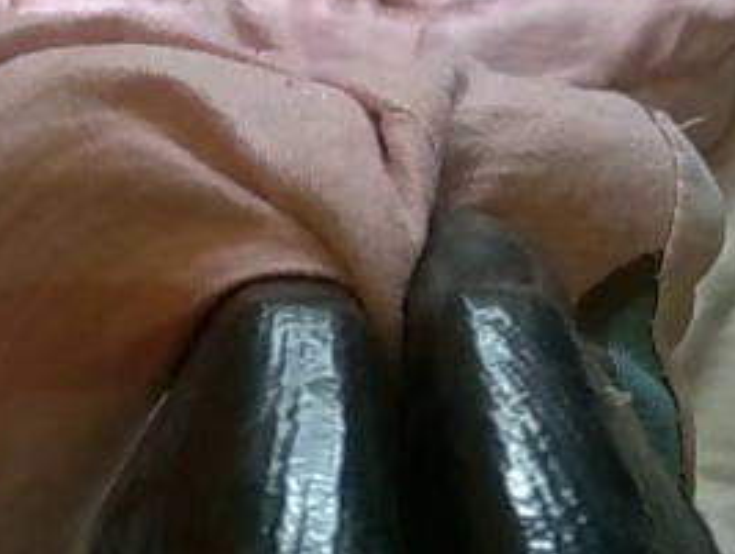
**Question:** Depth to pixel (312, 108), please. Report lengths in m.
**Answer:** 0.096 meters

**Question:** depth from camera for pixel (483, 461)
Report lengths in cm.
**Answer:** 6.3 centimeters

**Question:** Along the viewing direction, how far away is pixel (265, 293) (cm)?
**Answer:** 7.4 centimeters

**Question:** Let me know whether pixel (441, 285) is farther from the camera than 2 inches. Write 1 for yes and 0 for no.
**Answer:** 1

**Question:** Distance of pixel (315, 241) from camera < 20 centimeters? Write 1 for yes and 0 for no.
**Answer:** 1

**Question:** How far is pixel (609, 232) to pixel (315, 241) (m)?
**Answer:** 0.039 meters

